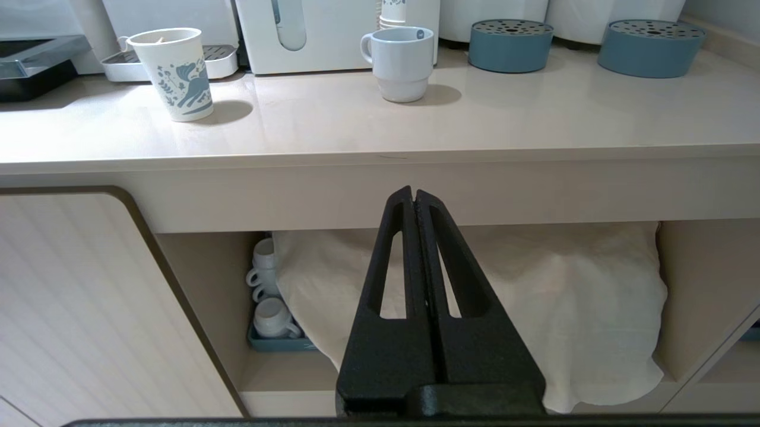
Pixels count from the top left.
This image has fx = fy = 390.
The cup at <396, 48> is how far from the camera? approximately 436 millimetres
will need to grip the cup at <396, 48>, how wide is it approximately 72 millimetres
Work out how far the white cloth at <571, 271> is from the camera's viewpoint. approximately 657 millimetres
